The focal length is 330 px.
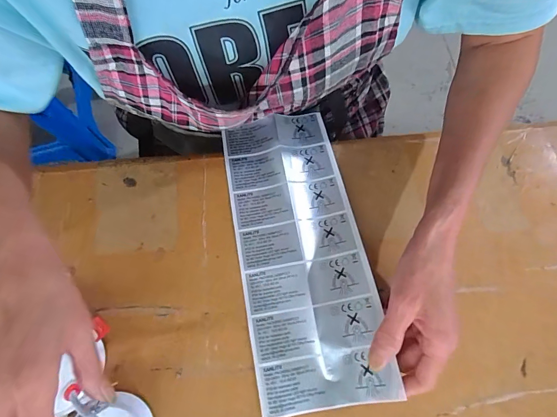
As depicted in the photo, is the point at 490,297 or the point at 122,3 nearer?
the point at 122,3

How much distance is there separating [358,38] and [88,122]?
1118mm

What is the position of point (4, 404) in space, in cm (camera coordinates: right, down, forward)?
(-16.1, 11.4, 19.7)

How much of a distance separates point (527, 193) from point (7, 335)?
0.489m

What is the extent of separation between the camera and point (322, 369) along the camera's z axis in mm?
316

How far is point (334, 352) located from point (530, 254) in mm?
234

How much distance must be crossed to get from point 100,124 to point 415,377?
1.207 m

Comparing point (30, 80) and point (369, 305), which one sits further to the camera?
point (369, 305)

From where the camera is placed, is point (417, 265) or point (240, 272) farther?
point (240, 272)

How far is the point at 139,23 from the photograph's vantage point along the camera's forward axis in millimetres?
194

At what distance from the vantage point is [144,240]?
343mm

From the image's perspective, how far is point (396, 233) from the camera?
0.364 metres

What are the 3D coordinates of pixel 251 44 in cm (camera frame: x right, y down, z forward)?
(-1.9, -11.5, 22.4)

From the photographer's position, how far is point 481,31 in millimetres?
306

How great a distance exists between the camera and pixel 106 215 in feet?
1.139

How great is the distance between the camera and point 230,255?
344mm

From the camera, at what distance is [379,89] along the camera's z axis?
49.6 centimetres

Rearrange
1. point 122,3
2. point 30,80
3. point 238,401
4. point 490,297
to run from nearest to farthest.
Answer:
1. point 122,3
2. point 30,80
3. point 238,401
4. point 490,297

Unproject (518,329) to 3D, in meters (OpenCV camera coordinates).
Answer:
(0.235, 0.118, 0.350)

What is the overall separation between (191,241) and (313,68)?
208mm

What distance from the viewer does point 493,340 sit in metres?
0.347

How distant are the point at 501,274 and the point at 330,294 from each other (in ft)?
0.601

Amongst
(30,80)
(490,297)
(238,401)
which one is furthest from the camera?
(490,297)
